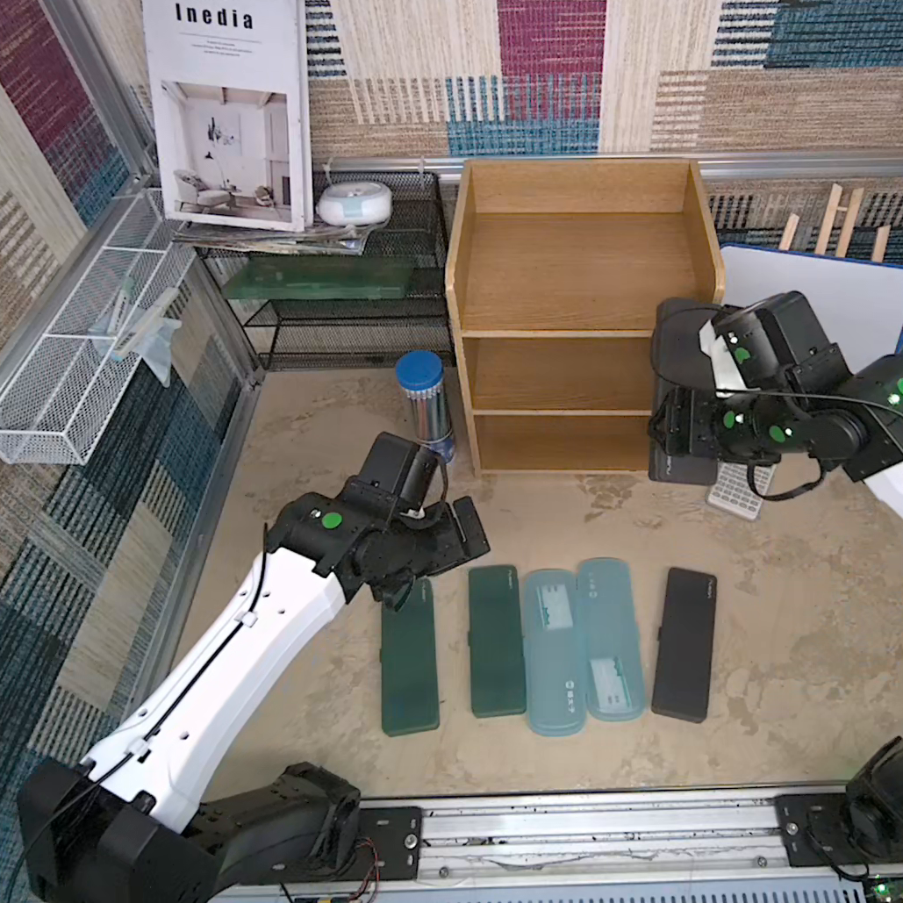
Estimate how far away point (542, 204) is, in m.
0.961
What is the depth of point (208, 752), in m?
0.422
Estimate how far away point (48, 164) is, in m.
0.775
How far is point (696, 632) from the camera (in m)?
0.889
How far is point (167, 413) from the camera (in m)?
1.011
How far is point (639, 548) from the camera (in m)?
0.995
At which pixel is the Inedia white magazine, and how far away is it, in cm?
(233, 95), 79.5 cm
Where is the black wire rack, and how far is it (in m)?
(393, 300), 0.959 m
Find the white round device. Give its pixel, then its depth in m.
(340, 204), 0.873 m
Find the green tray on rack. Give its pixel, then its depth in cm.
(262, 277), 100.8 cm
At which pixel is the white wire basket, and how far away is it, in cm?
(48, 412), 70.7 cm
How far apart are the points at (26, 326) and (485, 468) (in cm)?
60.2
